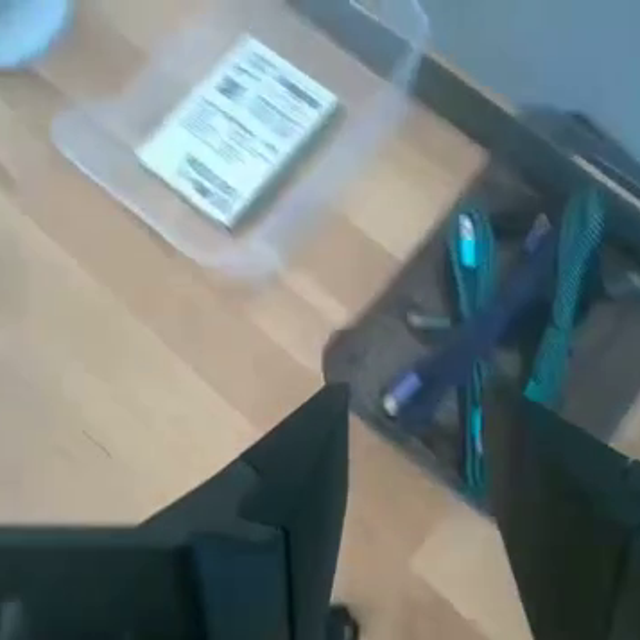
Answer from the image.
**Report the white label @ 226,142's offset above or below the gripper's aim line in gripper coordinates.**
up 1.3 inches

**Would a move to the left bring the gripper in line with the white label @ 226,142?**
yes

